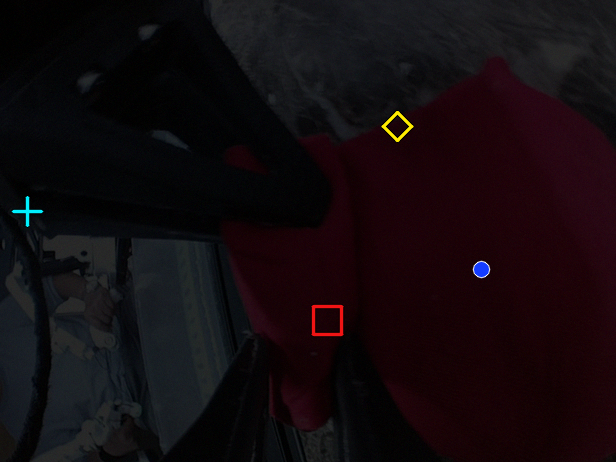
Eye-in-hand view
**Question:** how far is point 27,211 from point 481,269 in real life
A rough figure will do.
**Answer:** 10 centimetres

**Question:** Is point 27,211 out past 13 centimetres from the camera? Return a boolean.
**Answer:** False

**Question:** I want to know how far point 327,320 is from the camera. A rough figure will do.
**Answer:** 7 centimetres

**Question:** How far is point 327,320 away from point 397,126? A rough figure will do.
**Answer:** 5 centimetres

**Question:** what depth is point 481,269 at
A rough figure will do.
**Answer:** 5 centimetres

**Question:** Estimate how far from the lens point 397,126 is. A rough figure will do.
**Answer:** 7 centimetres

